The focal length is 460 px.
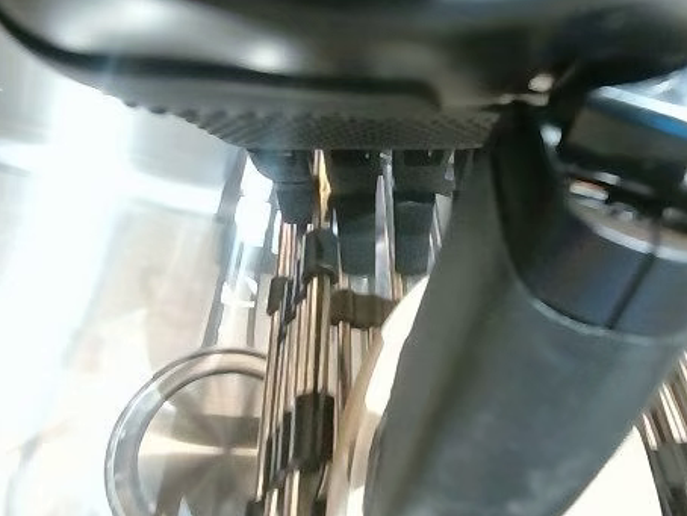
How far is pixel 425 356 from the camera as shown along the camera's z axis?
66mm

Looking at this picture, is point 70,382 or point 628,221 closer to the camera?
point 628,221

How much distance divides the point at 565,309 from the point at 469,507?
0.04 m

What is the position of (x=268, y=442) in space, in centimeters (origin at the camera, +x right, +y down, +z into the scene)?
(-2.1, 5.3, 13.1)

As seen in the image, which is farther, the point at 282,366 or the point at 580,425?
the point at 282,366

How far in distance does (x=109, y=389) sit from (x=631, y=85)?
0.34 metres

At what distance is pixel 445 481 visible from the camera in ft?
0.23

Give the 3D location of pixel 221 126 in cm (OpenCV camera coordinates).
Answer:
(-1.9, -2.0, 7.6)

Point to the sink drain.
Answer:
(186, 472)

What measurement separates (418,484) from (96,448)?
29.3 cm

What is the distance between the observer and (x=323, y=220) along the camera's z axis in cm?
15.1

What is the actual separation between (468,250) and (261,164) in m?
0.08

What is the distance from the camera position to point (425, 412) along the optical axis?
0.07 meters

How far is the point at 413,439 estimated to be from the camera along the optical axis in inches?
2.77

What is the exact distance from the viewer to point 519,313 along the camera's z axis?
0.05m

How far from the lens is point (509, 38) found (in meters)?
0.05

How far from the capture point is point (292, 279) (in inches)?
5.98

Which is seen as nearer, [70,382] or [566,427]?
[566,427]
